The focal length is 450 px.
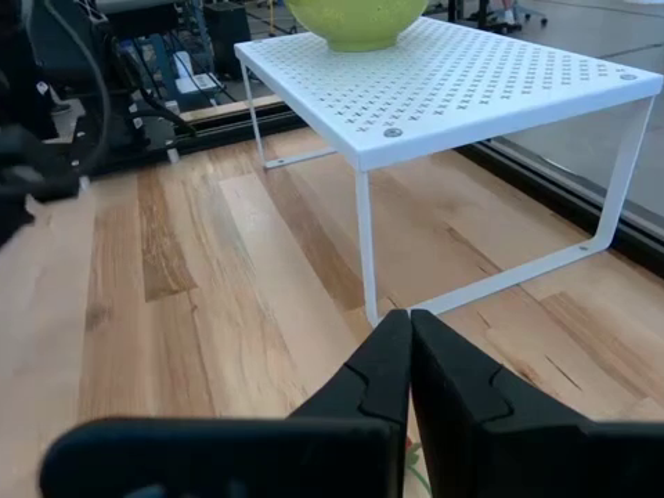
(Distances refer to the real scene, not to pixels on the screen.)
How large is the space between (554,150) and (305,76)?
2473 millimetres

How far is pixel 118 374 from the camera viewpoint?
308mm

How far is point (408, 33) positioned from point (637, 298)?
0.319 metres

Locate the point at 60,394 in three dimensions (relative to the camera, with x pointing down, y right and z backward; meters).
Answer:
(0.093, -0.173, -0.299)

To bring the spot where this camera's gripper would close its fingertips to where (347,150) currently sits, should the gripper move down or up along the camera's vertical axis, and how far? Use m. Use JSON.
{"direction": "up", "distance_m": 0.071}

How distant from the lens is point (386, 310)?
32.6 centimetres

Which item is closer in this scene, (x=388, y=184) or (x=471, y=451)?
(x=471, y=451)

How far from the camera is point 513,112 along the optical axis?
0.250 meters

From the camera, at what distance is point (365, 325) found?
0.317 metres

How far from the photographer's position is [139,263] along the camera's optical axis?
41.2cm

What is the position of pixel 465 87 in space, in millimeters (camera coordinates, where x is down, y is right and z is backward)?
(-107, 89, -290)

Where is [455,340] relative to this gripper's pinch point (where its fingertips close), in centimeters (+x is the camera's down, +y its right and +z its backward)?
(-0.1, 0.4, 2.5)

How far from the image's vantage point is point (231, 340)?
0.320m

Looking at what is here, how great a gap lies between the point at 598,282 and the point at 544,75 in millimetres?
158

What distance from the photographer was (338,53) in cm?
40.0

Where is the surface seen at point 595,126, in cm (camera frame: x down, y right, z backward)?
(-75.9, 163.4, -263.5)

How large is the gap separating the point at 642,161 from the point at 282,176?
8.244 ft

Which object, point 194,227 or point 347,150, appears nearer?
point 347,150

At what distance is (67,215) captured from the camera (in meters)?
0.500

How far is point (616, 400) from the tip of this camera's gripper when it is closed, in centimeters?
21.0

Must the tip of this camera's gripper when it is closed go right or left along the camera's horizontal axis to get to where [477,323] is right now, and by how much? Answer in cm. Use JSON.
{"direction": "right", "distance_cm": 8.2}

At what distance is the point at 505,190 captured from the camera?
44.7cm

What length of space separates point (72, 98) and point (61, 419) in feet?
1.309

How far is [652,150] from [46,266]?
9.532 feet

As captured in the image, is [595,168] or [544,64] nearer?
[544,64]

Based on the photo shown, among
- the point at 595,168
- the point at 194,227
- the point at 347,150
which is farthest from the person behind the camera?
the point at 595,168

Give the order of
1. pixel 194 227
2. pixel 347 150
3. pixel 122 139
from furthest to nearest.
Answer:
pixel 122 139, pixel 194 227, pixel 347 150
